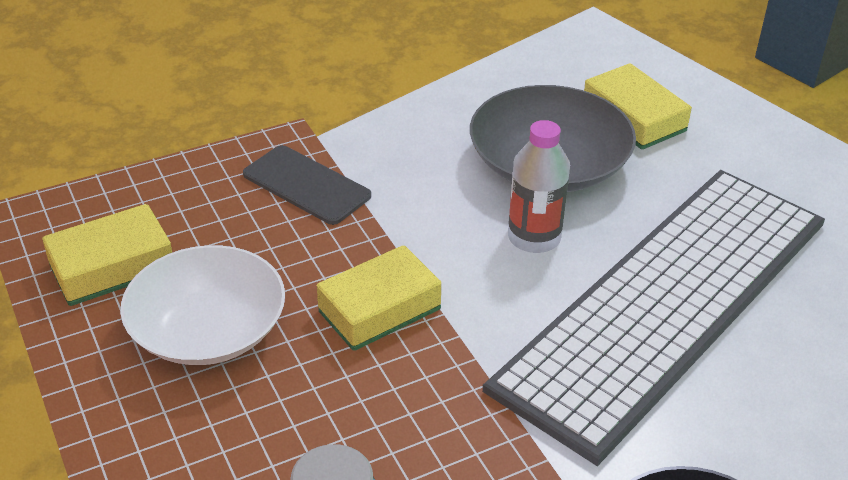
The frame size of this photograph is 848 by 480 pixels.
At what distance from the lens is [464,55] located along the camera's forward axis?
2.713m

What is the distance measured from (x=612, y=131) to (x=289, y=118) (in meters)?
1.290

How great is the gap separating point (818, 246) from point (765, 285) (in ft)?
0.328

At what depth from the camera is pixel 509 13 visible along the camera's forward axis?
2.860m

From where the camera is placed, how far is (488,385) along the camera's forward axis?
1060mm

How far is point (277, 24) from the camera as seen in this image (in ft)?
9.208

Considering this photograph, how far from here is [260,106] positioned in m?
2.546

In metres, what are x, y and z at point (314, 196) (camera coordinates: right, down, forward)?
(-0.122, -0.048, 1.270)

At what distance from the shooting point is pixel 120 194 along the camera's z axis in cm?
128.1

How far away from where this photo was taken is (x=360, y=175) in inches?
51.69

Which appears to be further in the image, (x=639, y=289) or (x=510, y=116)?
(x=510, y=116)

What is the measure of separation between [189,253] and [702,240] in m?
0.534

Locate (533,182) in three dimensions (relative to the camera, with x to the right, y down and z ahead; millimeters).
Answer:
(111, -58, 1156)

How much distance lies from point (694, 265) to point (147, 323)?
0.556 m

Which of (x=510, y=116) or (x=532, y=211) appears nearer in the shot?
(x=532, y=211)

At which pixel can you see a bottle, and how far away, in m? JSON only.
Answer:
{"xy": [539, 190], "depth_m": 1.161}

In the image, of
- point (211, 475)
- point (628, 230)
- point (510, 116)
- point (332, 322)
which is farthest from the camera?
point (510, 116)

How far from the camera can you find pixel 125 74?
103.71 inches
